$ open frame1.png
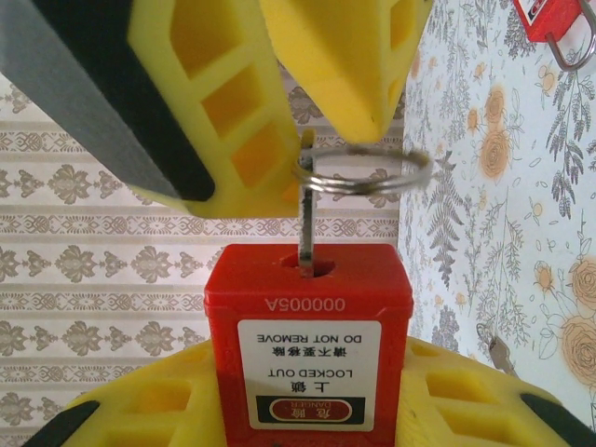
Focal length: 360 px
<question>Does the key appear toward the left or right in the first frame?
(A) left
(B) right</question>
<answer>(B) right</answer>
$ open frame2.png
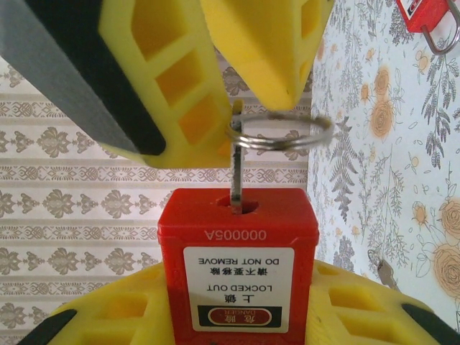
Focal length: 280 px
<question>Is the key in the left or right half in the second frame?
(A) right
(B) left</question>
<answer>(A) right</answer>
